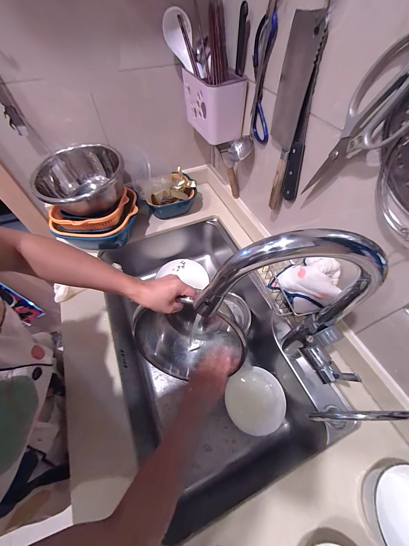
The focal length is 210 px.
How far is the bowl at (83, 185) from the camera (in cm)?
56.8
